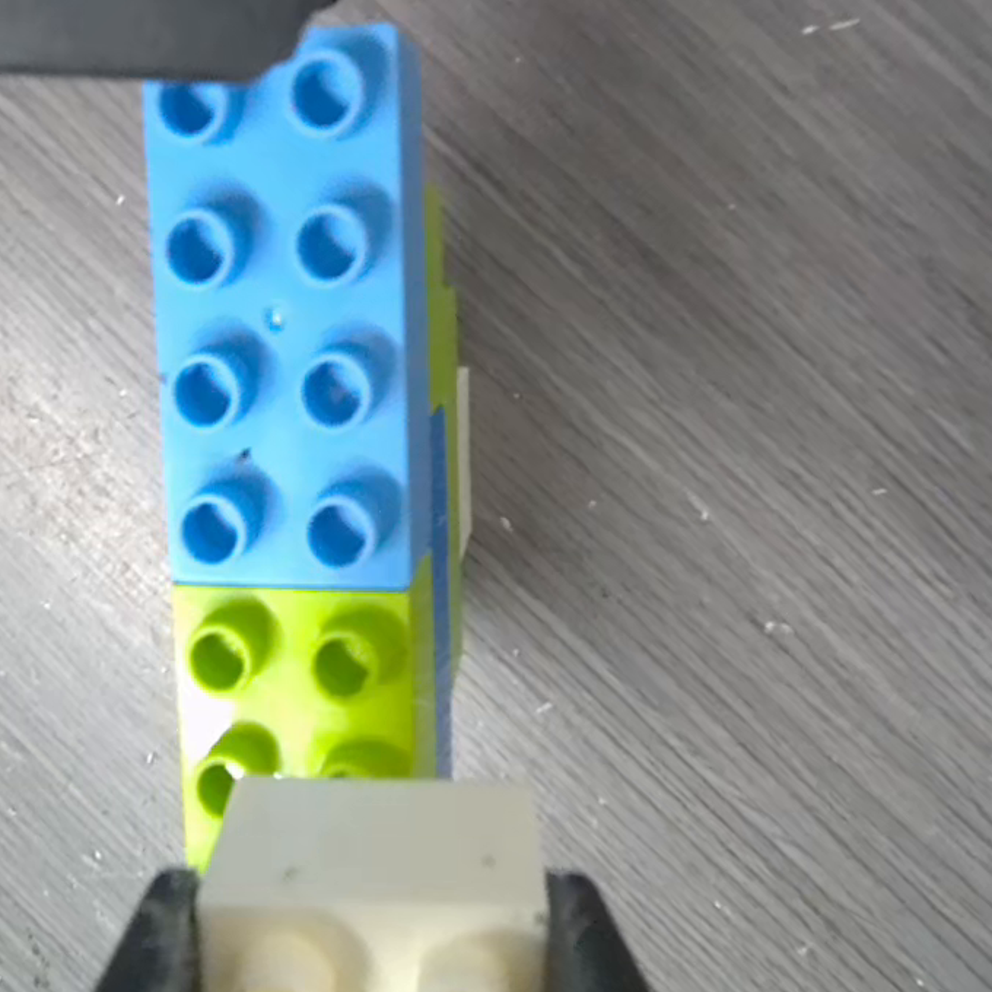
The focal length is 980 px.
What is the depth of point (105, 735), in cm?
21.7
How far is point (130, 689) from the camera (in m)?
0.215
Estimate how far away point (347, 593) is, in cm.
11.4
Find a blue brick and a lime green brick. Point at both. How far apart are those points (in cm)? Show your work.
Blue brick: pixel (286, 202), depth ≈ 11.4 cm
Lime green brick: pixel (305, 670), depth ≈ 11.5 cm
Offset in the image plane ≈ 5.1 cm
Depth offset = 11.5 - 11.4 = 0.1 cm
Straight-line distance = √(offset in the image plane² + depth offset²) = √(5.1² + 0.1²) = 5.1 cm
